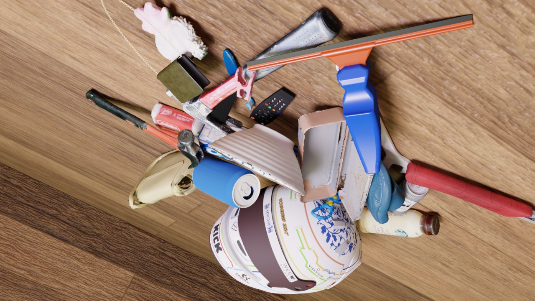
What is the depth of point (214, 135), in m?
0.732
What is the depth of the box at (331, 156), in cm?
63.2
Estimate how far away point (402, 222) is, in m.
0.772
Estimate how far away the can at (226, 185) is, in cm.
79.3
